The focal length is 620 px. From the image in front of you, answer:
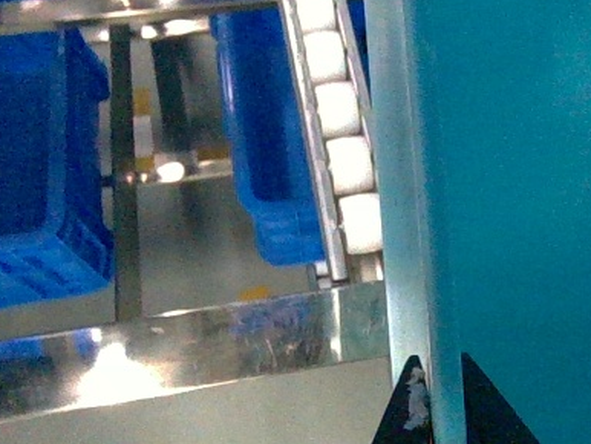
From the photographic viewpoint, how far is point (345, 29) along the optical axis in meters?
0.36

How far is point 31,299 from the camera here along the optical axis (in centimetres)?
70.0

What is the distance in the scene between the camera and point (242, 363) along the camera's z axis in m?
0.29

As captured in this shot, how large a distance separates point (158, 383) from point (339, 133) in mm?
160

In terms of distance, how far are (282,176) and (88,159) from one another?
8.35 inches

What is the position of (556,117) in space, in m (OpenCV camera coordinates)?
(0.078, -0.032, 0.178)

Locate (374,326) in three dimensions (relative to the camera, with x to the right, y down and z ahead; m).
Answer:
(0.037, 0.050, 0.294)

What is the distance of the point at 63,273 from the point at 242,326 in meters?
0.42

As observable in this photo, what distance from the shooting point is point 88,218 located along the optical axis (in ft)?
2.16

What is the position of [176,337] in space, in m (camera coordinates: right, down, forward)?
(-0.055, 0.054, 0.295)

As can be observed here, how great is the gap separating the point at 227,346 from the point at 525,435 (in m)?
0.23

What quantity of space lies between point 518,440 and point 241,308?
230 mm

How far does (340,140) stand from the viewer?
33.8cm

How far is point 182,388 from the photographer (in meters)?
0.29

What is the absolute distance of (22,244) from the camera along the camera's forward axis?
1.893 ft

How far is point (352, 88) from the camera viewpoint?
356 mm

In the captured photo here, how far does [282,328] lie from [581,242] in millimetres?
157

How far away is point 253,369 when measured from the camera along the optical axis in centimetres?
29.0
